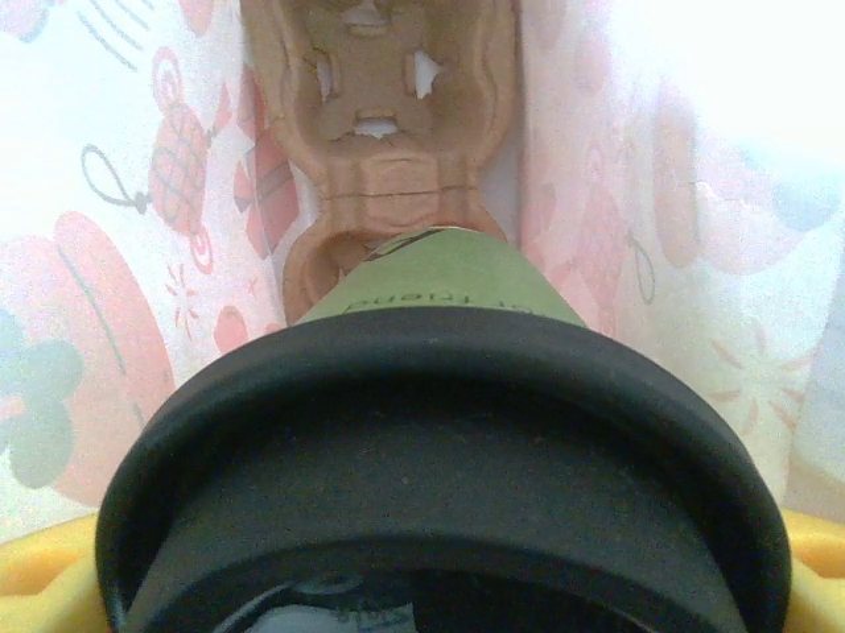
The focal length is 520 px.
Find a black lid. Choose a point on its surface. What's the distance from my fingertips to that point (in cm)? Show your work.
Where the fingertips would meet: pixel (432, 512), depth ≈ 9.3 cm
Black lid: pixel (547, 460), depth ≈ 5.0 cm
Ahead = object depth - fingertip depth = 5.0 - 9.3 = -4.3 cm
Right of the fingertips ≈ 1.1 cm
Down from the fingertips ≈ -2.2 cm
Straight-line distance = √(ahead² + right² + down²) = √((-4.3)² + 1.1² + (-2.2)²) = 5.0 cm
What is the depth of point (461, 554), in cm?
4.4
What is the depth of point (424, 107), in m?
0.22
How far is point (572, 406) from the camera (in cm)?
5.6
